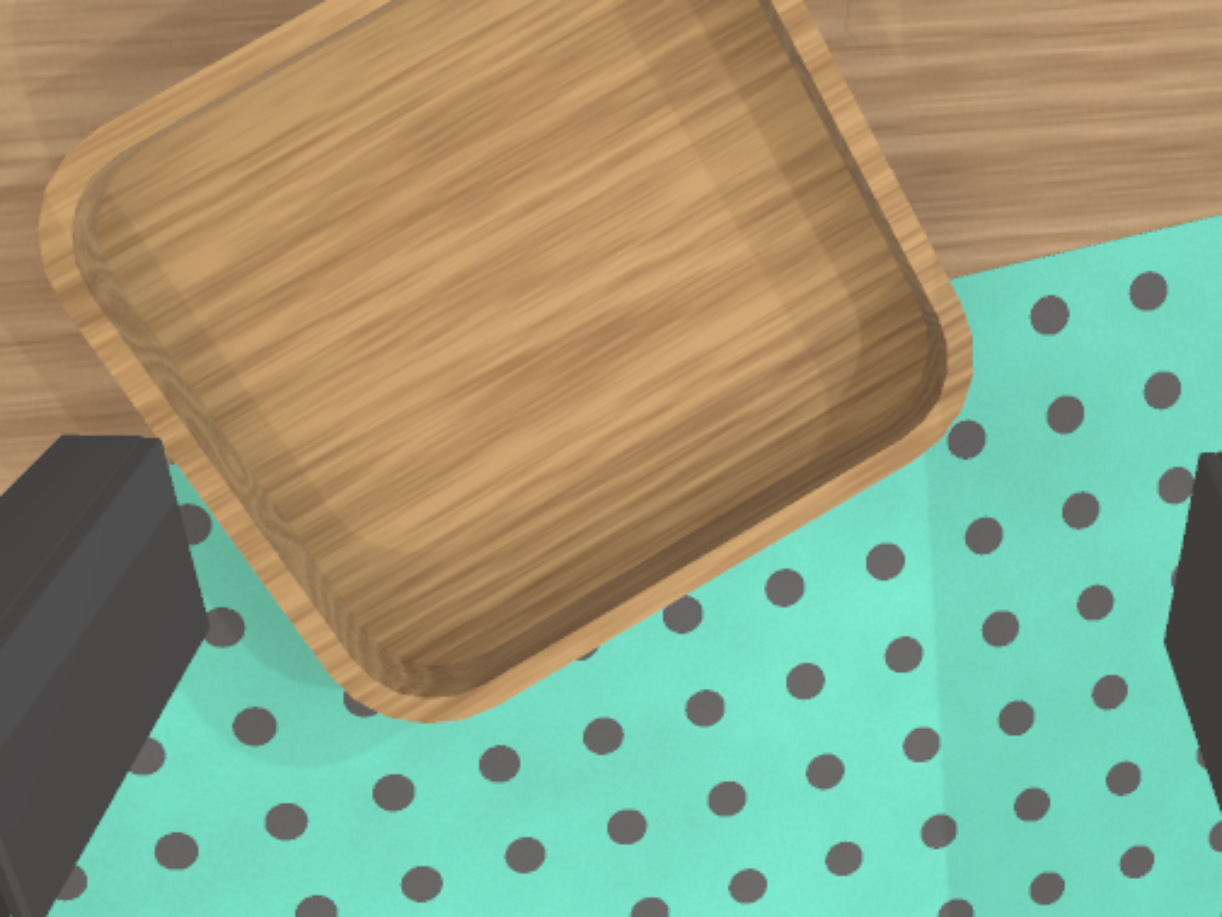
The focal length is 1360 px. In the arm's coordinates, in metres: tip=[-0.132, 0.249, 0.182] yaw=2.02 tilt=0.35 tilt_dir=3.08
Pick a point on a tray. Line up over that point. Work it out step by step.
Tray: at (516, 284)
Spot straight below the gripper: (617, 303)
Error right in the image ≈ -0.017 m
Error up in the image ≈ 0.004 m
Image right, in the arm's axes = (cos(yaw), sin(yaw)) = (cos(2.02), sin(2.02)) = (-0.434, 0.901)
Image up, in the arm's axes = (-sin(yaw), cos(yaw)) = (-0.901, -0.434)
Move = error right × image right + error up × image up = -0.017 × (-0.434, 0.901) + 0.004 × (-0.901, -0.434) = (0.004, -0.017) m
New position = tip + move = (-0.132, 0.249) + (0.004, -0.017) = (-0.128, 0.232) m
Length of the move = √(0.004² + (-0.017)²) = 0.017 m
Lined up already (within 0.02 m)? 0.017 < 0.02, so yes
